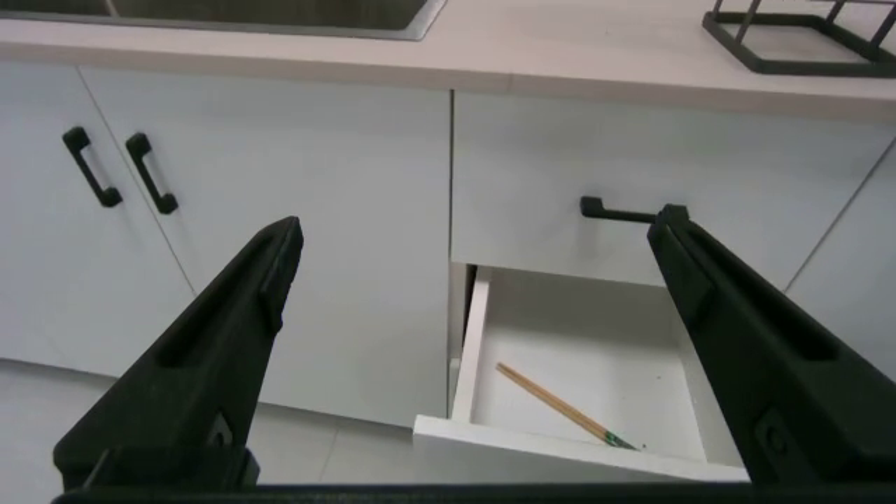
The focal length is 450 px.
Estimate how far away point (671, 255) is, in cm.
12.0
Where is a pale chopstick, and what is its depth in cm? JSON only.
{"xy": [562, 406], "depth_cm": 60.3}
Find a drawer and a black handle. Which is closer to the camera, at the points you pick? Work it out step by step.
Drawer: at (763, 174), depth ~ 41.3 cm
Black handle: at (76, 139), depth ~ 49.1 cm
Compare the depths: 41.3 < 49.1
Closer to the camera: drawer
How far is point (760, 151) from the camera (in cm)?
39.9
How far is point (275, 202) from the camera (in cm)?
51.8
